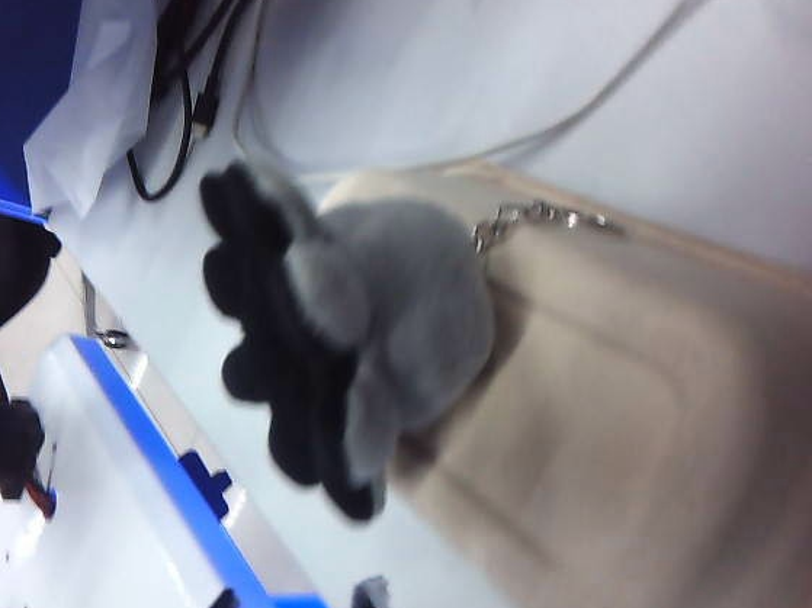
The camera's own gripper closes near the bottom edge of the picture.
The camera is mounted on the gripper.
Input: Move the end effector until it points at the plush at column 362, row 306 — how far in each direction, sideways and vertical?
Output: right by 0.9 cm, up by 2.3 cm
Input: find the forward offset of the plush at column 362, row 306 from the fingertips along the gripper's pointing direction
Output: 4.5 cm
